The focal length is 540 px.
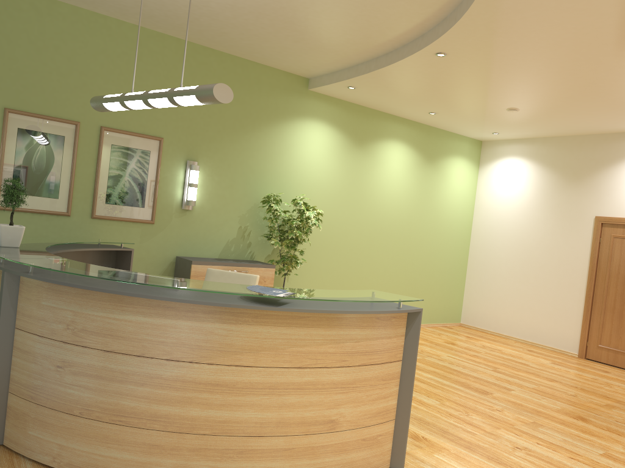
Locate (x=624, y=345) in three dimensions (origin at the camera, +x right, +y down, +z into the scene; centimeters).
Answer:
(436, 156, 756)

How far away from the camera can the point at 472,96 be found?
22.3 ft

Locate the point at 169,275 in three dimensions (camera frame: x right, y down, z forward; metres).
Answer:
(-1.70, 0.50, 6.42)

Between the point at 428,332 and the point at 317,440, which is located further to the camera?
the point at 428,332

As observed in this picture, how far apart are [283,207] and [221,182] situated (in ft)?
3.22

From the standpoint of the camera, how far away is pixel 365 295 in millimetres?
3409

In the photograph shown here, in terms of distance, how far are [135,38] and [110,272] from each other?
3766 mm

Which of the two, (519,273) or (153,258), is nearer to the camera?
(153,258)

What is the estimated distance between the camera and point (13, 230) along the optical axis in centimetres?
384

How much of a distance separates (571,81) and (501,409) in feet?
11.4

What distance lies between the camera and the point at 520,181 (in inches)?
356

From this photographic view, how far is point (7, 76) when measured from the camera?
17.3 ft

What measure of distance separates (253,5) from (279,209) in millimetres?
2537

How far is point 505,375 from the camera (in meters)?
6.44

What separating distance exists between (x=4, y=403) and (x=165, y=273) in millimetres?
3188

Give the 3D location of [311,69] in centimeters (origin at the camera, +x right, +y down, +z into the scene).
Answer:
(-1, -211, 690)

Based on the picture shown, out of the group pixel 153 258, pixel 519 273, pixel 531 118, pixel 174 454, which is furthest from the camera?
pixel 519 273

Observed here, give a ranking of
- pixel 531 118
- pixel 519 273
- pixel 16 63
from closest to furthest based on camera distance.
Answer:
pixel 16 63 < pixel 531 118 < pixel 519 273

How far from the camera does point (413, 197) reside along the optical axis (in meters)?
8.78

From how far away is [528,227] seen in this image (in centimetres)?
886

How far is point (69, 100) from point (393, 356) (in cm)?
432

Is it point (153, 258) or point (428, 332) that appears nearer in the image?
point (153, 258)

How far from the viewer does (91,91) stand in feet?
18.8
